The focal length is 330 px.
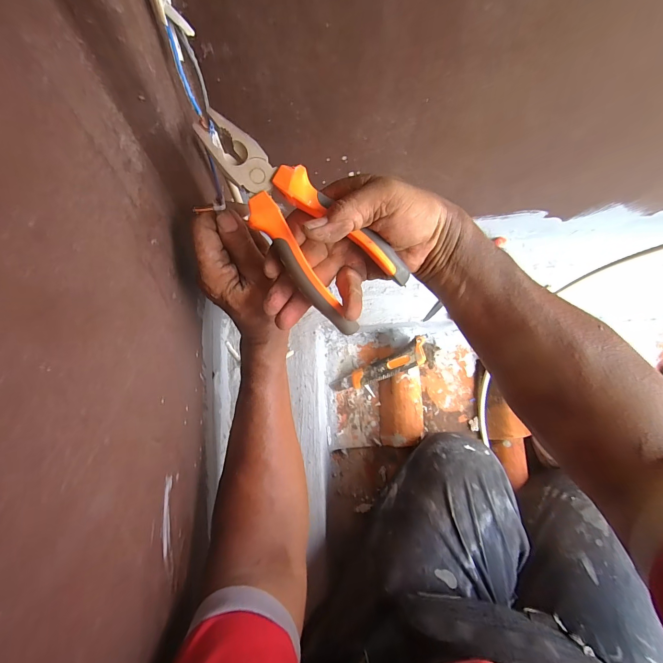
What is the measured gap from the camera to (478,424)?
1.829 ft

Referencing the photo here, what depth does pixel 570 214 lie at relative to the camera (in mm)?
465

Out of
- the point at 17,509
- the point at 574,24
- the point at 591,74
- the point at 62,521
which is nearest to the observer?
the point at 17,509

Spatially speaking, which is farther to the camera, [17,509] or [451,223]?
[451,223]

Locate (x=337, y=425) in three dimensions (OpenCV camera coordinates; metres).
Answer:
(0.011, 0.159, 0.551)

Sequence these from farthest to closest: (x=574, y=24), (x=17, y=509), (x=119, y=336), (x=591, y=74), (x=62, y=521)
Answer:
(x=591, y=74)
(x=574, y=24)
(x=119, y=336)
(x=62, y=521)
(x=17, y=509)

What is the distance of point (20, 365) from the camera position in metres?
0.140

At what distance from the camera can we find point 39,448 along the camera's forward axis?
14.8 centimetres

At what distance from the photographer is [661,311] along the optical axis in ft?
1.996

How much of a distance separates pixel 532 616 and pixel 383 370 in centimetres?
32.4

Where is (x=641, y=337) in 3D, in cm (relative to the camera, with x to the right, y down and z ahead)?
(59.9, 1.3, 63.1)

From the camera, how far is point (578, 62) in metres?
0.271

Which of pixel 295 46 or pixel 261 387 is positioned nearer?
pixel 295 46

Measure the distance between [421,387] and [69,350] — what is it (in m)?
0.509

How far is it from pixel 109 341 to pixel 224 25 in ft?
0.757

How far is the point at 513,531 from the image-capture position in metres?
0.403

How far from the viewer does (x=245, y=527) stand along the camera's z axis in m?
0.300

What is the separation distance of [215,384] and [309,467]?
18.0 cm

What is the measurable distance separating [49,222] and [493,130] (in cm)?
37.5

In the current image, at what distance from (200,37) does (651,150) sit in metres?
0.479

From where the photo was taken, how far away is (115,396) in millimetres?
209

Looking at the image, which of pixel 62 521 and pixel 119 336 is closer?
pixel 62 521

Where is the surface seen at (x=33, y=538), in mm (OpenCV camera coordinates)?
(-130, 90, 142)
